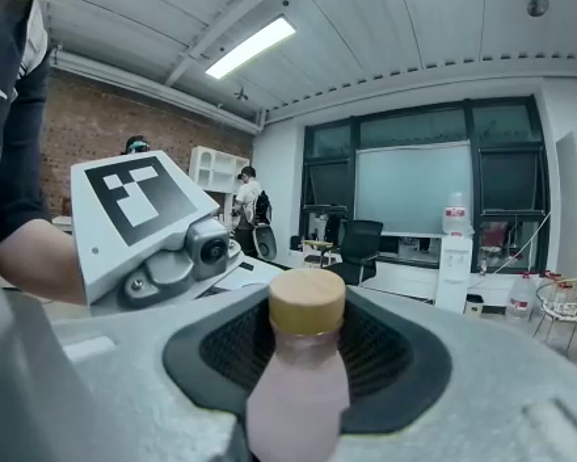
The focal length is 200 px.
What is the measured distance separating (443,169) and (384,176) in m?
0.814

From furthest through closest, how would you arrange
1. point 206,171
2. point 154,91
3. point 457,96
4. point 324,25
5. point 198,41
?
point 206,171, point 154,91, point 457,96, point 198,41, point 324,25

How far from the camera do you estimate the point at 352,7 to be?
0.976 m

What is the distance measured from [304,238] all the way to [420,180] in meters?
2.057

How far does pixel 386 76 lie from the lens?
6.201 feet

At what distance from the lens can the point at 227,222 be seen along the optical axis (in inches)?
135.11

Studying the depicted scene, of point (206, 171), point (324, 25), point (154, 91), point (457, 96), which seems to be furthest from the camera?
point (206, 171)

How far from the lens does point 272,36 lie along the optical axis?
1157 mm

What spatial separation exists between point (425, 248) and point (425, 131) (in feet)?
5.257

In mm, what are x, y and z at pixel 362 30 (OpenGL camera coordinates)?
(691, 1927, -1232)

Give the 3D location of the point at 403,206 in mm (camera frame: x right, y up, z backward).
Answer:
(1545, 283, -2400)

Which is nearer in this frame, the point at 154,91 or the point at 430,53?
the point at 430,53

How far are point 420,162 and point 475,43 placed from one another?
1601 mm

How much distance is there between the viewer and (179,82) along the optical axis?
2322 mm

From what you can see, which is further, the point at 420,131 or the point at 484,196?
the point at 420,131

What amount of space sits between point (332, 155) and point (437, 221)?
188.7 centimetres

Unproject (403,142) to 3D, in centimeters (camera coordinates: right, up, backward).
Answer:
(161.1, 119.9, -229.9)

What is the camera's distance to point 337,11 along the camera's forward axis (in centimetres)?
104.9

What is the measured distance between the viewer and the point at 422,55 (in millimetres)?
1357

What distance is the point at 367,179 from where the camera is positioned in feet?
8.823

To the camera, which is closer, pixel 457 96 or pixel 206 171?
pixel 457 96

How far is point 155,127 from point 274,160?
2026 mm

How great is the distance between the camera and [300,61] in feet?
6.056
